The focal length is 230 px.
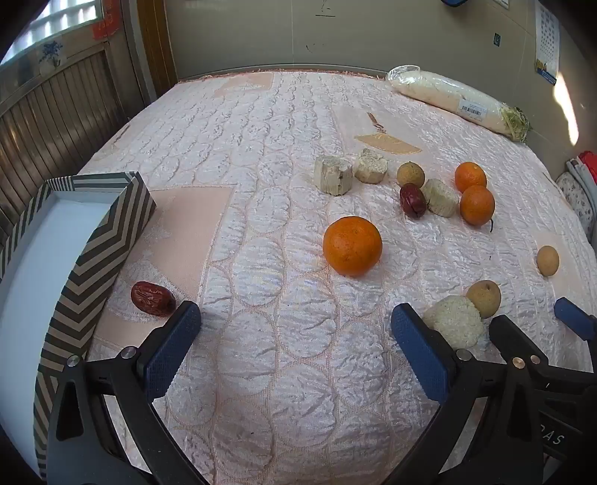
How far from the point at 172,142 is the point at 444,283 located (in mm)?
296

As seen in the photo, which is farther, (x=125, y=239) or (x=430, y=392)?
(x=125, y=239)

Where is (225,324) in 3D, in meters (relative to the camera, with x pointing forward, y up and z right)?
(0.109, -0.041, -0.036)

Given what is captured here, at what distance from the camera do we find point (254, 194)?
164mm

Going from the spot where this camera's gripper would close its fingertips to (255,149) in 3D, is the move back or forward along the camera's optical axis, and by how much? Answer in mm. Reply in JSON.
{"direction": "forward", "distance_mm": 69}

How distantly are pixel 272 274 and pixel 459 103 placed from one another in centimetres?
42.5

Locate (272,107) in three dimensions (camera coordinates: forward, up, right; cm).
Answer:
(26.6, 18.0, -3.0)

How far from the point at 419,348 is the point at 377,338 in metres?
0.03

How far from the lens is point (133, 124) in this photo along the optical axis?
0.29 m

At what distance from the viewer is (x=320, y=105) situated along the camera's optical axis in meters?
0.27

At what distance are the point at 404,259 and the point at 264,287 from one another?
0.09 meters

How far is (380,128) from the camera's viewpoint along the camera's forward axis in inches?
9.21

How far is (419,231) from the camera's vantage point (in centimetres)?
14.4

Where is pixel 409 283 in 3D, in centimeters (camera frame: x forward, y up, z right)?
(12.1, -2.3, 6.7)

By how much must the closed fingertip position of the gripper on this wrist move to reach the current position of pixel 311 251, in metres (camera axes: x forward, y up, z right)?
(0.004, 0.030, 0.010)

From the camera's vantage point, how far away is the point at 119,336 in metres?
0.10

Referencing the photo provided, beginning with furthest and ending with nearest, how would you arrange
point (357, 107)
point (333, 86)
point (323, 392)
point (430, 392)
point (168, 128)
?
point (333, 86), point (357, 107), point (168, 128), point (323, 392), point (430, 392)

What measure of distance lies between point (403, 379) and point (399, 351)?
1.5 cm

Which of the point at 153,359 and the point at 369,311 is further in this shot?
the point at 369,311

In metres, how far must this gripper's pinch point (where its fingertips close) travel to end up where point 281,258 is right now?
0.03

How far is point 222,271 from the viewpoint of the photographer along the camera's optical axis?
0.13 meters

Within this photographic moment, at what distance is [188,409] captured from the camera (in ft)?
0.27

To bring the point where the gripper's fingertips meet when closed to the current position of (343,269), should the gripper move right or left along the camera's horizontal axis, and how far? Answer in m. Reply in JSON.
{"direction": "right", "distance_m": 0.025}

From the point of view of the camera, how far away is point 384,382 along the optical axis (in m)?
0.09

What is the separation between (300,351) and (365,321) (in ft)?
0.12

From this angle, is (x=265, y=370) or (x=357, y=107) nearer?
(x=265, y=370)

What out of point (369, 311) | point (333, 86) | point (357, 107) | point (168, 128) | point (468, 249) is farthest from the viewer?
point (333, 86)
